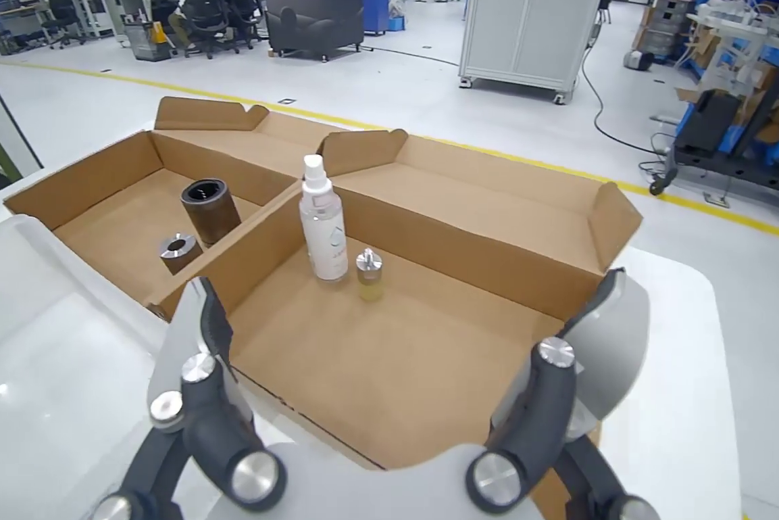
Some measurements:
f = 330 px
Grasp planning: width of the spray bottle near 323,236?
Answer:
1.5 inches
